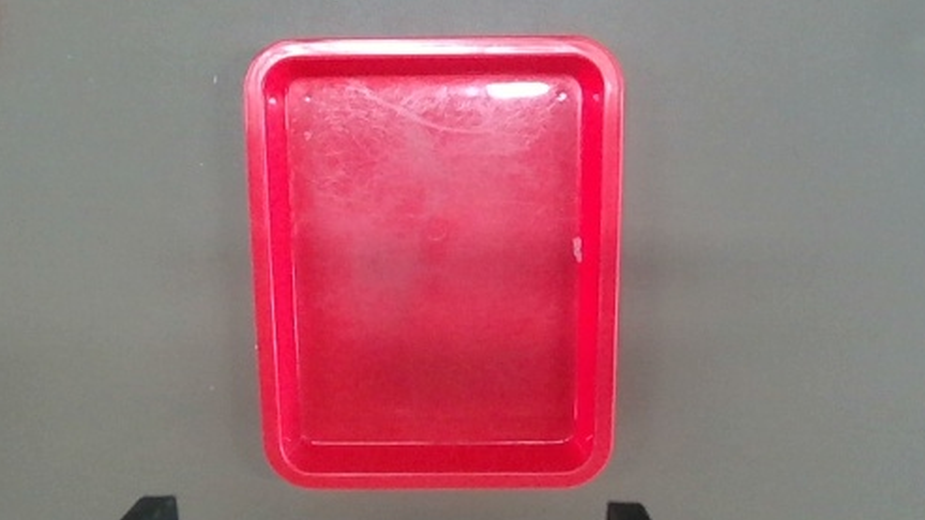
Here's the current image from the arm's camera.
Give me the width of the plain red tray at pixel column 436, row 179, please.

Maybe 26.7 cm.

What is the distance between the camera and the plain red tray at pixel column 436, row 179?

The depth is 54.8 cm.

